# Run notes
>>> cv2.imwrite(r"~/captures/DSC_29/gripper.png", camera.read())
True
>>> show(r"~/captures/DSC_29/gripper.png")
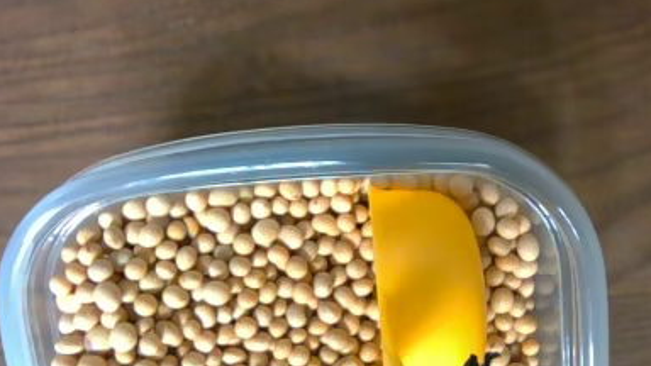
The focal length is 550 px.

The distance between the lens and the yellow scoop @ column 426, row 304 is 142 millimeters.
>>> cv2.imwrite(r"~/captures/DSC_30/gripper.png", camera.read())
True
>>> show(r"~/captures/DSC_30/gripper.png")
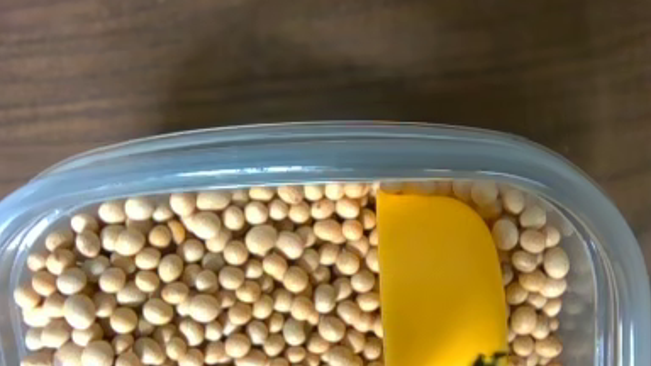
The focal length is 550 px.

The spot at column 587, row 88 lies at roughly 173 millimeters from the camera.
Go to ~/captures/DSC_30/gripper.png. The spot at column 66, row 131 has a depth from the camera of 202 millimeters.
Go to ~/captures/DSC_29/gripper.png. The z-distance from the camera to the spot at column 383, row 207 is 151 millimeters.
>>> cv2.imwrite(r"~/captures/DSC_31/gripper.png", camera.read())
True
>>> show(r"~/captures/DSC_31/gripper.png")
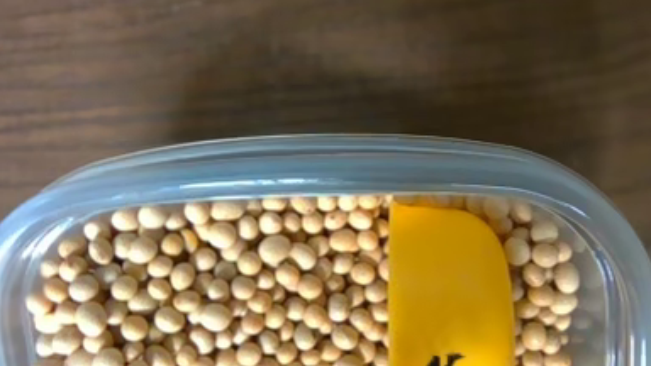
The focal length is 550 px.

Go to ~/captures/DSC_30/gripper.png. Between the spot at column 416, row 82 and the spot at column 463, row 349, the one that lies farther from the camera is the spot at column 416, row 82.
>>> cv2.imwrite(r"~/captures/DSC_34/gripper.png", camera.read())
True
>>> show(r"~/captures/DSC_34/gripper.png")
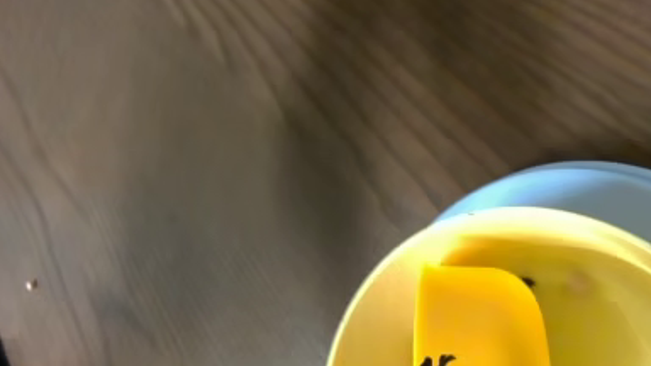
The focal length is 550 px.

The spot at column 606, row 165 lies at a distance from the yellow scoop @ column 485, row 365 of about 99 millimeters.
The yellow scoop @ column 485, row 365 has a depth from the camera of 112 millimeters.
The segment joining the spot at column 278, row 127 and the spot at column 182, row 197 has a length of 101 millimeters.
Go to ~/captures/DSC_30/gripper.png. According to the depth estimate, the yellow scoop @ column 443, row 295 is 126 millimeters from the camera.
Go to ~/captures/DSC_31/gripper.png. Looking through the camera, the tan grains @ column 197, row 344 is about 140 millimeters away.
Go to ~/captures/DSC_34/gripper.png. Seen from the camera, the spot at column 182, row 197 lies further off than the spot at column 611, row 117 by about 192 millimeters.
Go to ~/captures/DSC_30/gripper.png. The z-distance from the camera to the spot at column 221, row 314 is 145 millimeters.
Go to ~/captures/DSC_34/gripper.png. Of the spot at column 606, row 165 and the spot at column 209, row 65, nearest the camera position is the spot at column 606, row 165.
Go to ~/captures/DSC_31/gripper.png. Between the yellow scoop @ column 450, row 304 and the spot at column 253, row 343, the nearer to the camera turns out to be the yellow scoop @ column 450, row 304.
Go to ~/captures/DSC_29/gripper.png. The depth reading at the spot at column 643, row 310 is 199 millimeters.
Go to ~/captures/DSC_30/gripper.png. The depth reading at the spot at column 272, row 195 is 142 millimeters.
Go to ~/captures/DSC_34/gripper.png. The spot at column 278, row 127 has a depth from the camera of 321 millimeters.
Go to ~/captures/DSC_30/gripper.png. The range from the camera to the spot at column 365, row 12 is 180 millimeters.
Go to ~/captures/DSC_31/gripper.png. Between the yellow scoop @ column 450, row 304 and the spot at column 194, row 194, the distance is 63 millimeters.
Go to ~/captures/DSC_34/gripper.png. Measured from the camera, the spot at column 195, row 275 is 361 millimeters away.
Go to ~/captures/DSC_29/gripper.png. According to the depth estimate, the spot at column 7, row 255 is 150 millimeters from the camera.
